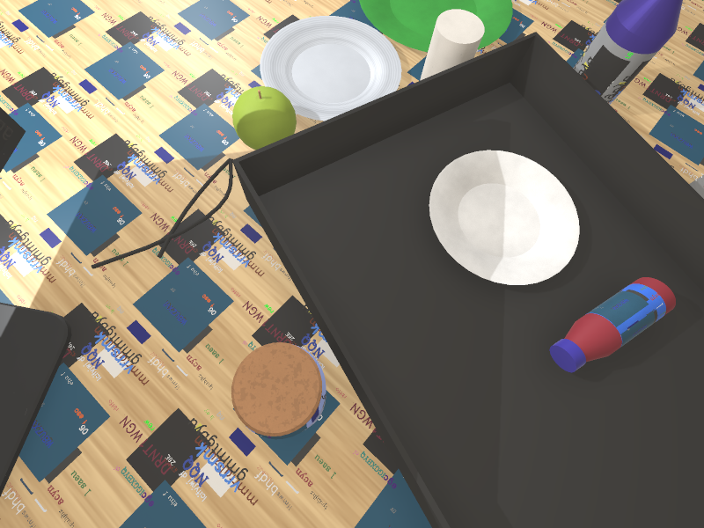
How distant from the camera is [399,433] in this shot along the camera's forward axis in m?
0.368

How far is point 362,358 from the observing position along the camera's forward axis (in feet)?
1.284

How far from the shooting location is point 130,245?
42.3cm

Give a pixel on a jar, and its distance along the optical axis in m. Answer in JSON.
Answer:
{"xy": [279, 391], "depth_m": 0.254}

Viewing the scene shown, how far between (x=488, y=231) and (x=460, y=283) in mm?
73

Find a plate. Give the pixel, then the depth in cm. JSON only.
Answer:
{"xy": [504, 217], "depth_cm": 45.7}

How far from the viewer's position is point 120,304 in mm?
399

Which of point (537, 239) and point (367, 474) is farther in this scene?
point (537, 239)

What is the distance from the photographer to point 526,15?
59.8cm

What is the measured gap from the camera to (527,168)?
471 mm

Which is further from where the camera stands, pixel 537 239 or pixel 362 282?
pixel 537 239

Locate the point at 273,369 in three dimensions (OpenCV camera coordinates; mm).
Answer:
(-52, 70, 259)

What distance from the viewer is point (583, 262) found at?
1.463ft

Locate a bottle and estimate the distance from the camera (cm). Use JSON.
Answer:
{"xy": [613, 323], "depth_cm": 37.7}

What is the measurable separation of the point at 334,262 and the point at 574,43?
0.505m

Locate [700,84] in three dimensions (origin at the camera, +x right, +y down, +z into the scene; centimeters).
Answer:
(50.8, -26.2, 56.7)

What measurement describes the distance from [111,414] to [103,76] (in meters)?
0.422

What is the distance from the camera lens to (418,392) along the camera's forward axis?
383mm

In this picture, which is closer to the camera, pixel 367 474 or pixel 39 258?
pixel 367 474

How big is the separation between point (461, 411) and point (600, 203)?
1.016ft
